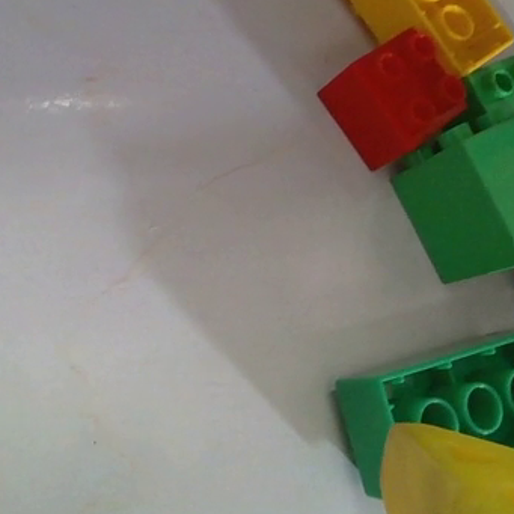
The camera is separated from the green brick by 15.6 cm.
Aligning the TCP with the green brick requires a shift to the right.
